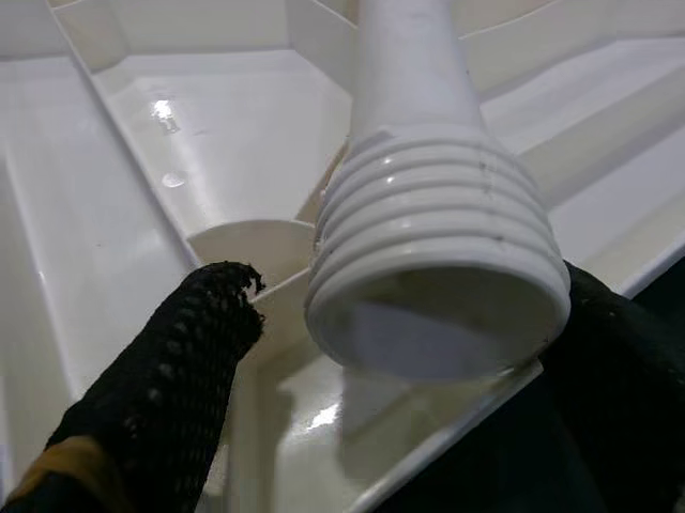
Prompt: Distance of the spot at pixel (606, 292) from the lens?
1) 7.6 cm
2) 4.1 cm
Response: 1

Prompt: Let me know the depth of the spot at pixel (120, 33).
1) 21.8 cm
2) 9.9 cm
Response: 1

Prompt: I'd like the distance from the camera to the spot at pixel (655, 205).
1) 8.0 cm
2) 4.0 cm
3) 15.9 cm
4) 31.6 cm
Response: 3

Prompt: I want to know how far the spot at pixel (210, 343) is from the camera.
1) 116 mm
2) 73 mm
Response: 2

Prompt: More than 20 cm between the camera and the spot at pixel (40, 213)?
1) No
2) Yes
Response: 1

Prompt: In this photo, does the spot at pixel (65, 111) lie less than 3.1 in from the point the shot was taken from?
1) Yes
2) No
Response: 2

